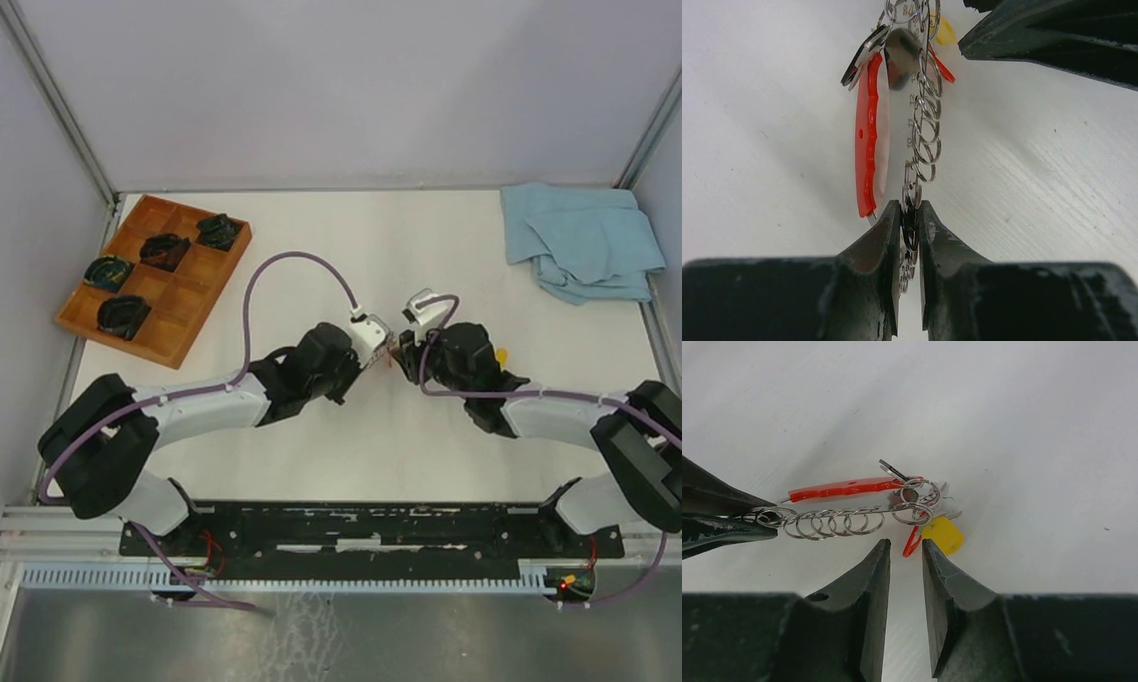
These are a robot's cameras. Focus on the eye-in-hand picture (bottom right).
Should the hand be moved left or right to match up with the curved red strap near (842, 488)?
Left, as far as I can tell.
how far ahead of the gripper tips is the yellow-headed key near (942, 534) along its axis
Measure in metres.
Estimated 0.029 metres.
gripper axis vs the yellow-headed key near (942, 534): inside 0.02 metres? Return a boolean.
false
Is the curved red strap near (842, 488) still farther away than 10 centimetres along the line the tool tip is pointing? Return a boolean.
false
